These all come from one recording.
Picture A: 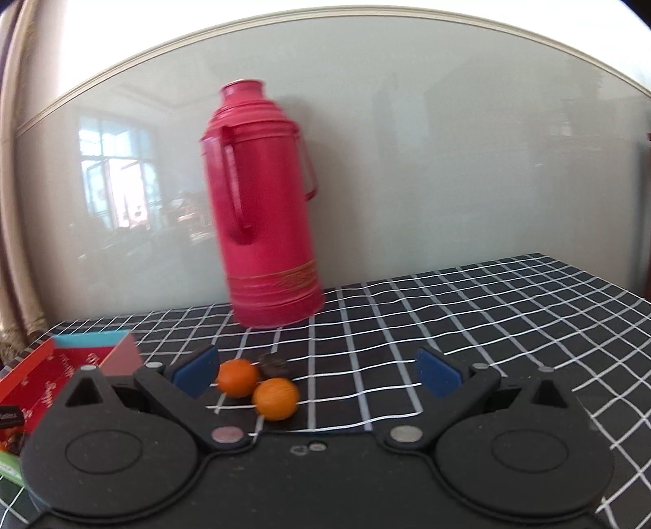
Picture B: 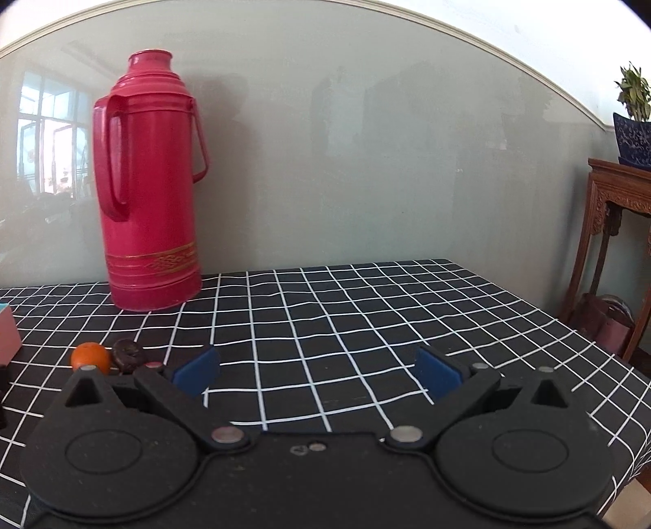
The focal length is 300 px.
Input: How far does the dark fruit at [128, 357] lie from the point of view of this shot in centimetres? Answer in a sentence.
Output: The depth of the dark fruit at [128, 357] is 23.6cm.
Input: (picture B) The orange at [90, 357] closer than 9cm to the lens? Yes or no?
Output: no
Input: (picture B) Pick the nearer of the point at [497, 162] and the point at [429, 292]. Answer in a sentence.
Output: Comparing the point at [497, 162] and the point at [429, 292], the smaller distance from the camera belongs to the point at [429, 292].
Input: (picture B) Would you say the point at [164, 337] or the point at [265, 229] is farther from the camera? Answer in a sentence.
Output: When the point at [164, 337] and the point at [265, 229] are compared by camera distance, the farther is the point at [265, 229].
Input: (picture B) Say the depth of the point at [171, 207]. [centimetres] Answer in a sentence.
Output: The photo places the point at [171, 207] at a depth of 35.5cm.
